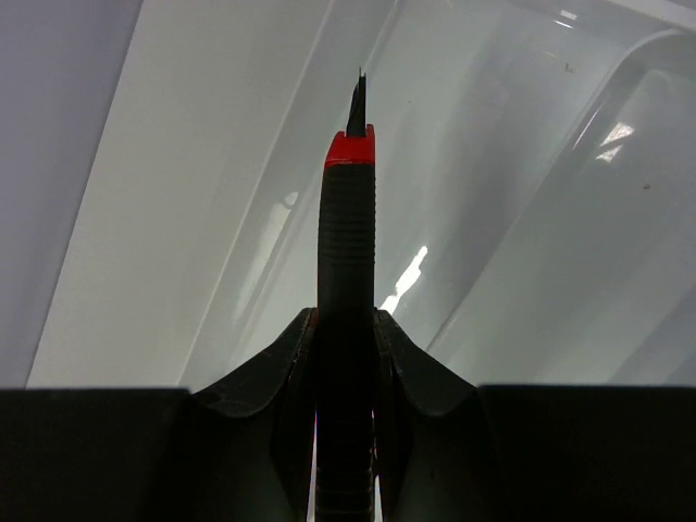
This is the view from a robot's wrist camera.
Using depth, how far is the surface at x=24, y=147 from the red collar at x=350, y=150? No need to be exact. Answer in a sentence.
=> The real-world distance between the surface at x=24, y=147 and the red collar at x=350, y=150 is approximately 26 centimeters.
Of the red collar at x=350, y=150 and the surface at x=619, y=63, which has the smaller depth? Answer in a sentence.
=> Weighing the red collar at x=350, y=150 against the surface at x=619, y=63 for camera distance, the nearer is the red collar at x=350, y=150.
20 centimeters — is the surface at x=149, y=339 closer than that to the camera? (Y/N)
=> N
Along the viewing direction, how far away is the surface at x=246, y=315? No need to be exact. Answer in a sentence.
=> From the viewpoint of this photo, the surface at x=246, y=315 is 25 centimeters away.
